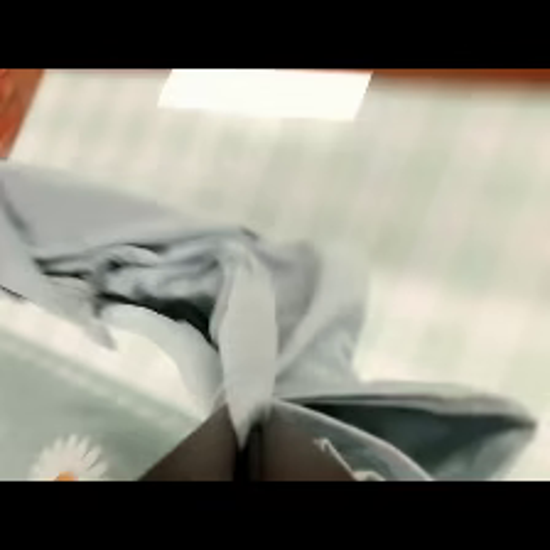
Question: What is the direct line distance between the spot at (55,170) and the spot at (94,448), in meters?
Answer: 0.39 meters

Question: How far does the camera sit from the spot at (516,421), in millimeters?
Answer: 450 millimeters

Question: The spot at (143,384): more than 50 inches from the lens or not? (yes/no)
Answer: no

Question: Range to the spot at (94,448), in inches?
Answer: 25 inches

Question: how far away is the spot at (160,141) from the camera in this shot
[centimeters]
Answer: 71 centimeters

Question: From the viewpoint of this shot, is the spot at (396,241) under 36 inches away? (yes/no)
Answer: yes

